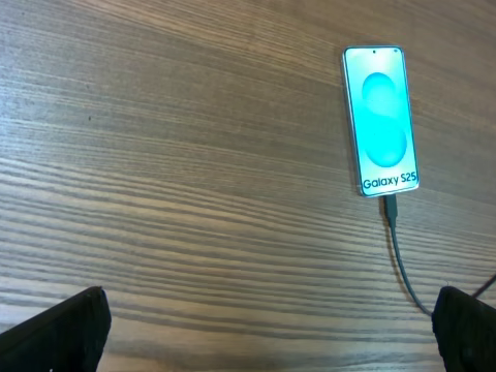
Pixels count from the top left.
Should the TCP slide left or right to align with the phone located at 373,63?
right
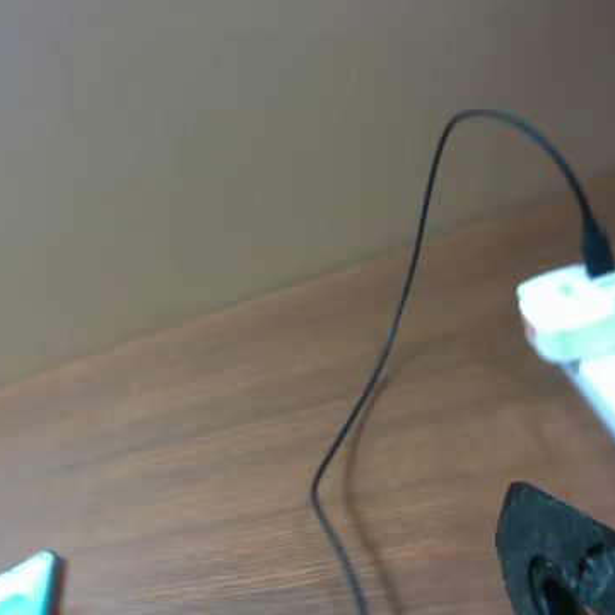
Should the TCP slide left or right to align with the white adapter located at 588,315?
right
